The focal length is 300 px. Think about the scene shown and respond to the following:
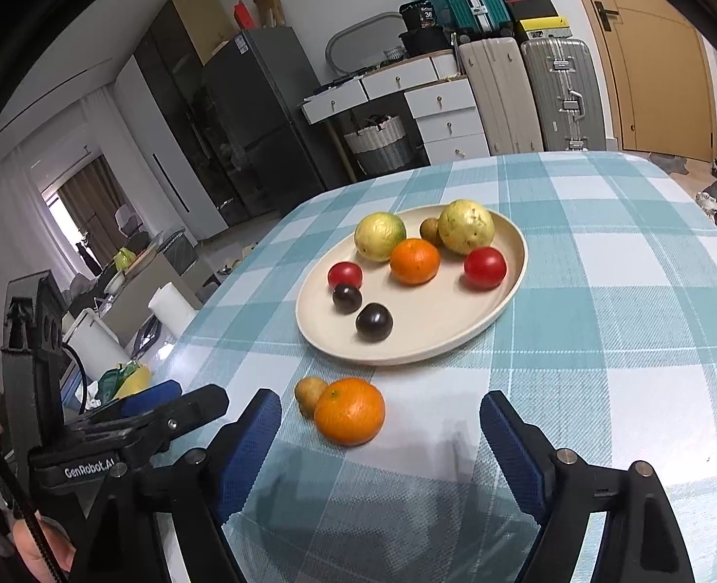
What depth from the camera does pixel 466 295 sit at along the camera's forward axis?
0.817ft

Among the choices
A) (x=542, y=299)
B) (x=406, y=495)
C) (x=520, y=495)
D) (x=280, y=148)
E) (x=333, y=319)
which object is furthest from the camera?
(x=280, y=148)

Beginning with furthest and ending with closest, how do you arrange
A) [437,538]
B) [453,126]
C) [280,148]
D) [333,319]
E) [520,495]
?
[280,148], [453,126], [333,319], [437,538], [520,495]

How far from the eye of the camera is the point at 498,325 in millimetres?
217

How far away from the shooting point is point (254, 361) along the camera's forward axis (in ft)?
1.028

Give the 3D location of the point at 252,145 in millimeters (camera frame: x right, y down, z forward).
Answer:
(-909, -1247, 2211)

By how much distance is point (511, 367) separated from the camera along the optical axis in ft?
0.602

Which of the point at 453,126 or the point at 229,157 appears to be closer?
the point at 453,126

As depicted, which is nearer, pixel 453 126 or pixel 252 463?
pixel 252 463

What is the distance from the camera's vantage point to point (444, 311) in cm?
24.7

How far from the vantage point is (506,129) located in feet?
4.915

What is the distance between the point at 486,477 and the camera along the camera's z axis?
5.33 inches

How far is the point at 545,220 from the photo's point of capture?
29.2 centimetres

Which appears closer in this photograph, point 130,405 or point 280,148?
point 130,405

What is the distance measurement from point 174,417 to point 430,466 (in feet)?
0.481

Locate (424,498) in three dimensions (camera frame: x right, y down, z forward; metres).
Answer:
(0.037, 0.120, 0.141)

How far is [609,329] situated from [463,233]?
153 mm

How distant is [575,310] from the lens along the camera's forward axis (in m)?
0.192

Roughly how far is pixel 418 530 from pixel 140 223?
4.431 metres

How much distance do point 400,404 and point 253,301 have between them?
0.997 ft

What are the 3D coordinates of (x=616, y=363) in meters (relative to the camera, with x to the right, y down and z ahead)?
(0.176, 0.045, 0.143)

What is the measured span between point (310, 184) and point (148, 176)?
2.456 metres

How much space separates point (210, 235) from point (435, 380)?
12.312 ft
